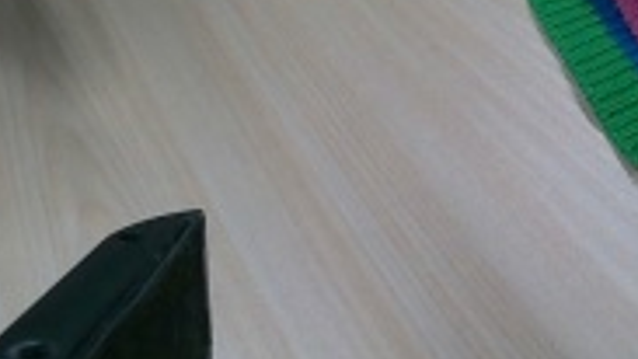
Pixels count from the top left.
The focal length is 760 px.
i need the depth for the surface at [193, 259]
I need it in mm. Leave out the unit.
90

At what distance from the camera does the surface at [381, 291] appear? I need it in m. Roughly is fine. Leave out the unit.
0.21

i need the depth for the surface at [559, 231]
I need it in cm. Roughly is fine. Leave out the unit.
20

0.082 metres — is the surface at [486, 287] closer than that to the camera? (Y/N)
N.

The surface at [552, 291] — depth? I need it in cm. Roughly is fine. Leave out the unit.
19

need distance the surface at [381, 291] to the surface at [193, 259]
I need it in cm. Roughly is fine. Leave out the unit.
13

